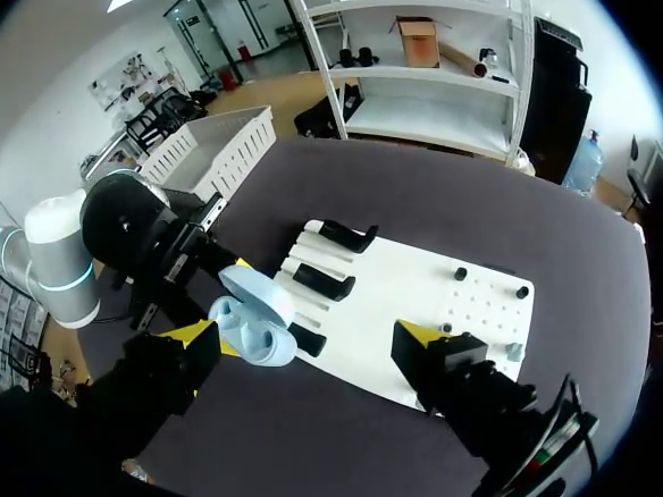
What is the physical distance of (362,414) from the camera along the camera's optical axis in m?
0.19

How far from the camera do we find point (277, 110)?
7.244ft

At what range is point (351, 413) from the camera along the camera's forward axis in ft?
0.63

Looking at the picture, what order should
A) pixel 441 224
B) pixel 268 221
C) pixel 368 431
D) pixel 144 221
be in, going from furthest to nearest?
pixel 268 221, pixel 441 224, pixel 368 431, pixel 144 221

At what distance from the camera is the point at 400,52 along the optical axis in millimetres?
1104

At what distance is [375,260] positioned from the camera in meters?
0.26

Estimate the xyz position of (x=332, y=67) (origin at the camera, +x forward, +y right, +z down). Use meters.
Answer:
(1.143, 0.026, -1.084)

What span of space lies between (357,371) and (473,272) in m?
0.16

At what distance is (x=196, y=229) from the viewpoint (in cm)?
15.8

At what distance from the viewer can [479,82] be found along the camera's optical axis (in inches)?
30.80

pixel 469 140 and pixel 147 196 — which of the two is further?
pixel 469 140

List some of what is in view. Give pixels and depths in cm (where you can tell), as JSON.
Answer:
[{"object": "case", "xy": [253, 322], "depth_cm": 11.1}, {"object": "box", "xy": [219, 151]}]

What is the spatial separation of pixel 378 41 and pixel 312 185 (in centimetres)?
153.7

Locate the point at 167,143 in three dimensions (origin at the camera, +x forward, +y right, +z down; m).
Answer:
(0.493, -0.440, -0.285)

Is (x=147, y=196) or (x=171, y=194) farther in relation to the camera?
(x=171, y=194)

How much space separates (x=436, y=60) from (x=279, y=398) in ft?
4.58

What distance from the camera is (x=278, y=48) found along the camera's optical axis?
106.87 inches

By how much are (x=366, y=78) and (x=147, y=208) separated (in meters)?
1.92
